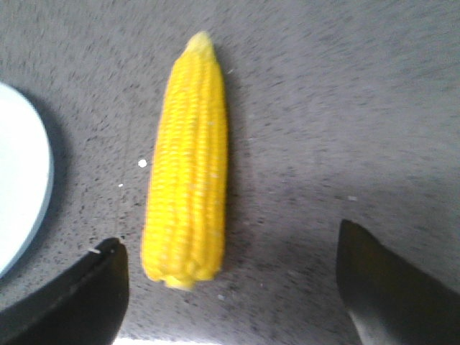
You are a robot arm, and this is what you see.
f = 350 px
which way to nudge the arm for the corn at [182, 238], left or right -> left
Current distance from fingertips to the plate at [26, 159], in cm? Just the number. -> 22.2
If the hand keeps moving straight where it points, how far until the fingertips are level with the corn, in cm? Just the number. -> 6.9
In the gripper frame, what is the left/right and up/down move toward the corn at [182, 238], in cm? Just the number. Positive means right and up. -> [-2.8, -3.5]
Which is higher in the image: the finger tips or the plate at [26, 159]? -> the plate at [26, 159]
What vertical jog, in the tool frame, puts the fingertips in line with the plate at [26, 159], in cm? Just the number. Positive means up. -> -2.1
